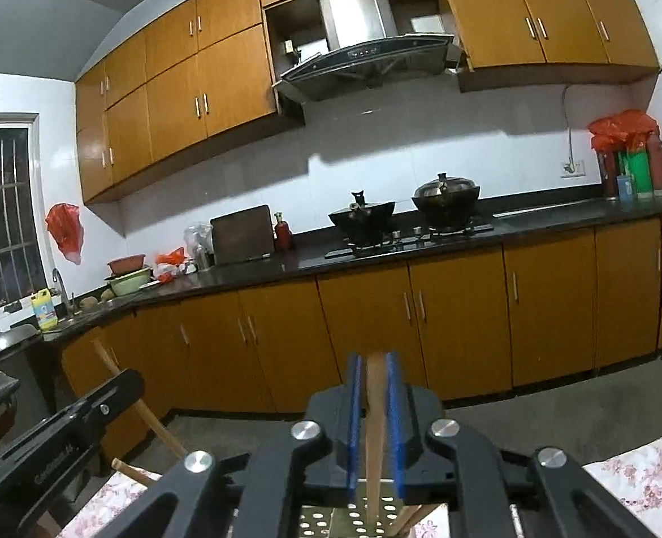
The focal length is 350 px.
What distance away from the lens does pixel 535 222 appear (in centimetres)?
127.8

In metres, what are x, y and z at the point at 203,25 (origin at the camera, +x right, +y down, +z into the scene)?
(-0.759, -1.360, 1.506)

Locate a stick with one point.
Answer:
(374, 378)

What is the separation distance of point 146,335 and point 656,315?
266.4 centimetres

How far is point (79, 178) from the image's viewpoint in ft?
6.431

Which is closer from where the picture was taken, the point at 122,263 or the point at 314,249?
the point at 314,249

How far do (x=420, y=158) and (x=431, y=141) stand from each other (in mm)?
112

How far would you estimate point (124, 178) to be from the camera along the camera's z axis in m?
1.848

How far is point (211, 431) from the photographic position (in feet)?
5.591

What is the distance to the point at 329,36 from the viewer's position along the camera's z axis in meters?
1.447

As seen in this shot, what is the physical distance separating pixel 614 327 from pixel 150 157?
8.384 ft

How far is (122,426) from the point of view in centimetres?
150.0

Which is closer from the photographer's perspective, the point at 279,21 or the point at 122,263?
the point at 279,21

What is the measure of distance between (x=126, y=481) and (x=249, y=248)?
1669mm

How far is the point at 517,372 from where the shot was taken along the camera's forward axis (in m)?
1.308

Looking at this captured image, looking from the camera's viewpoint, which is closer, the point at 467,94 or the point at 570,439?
the point at 570,439

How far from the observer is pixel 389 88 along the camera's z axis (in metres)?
1.715

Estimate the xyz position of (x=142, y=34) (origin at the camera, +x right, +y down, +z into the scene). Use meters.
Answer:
(-1.263, -1.491, 1.611)
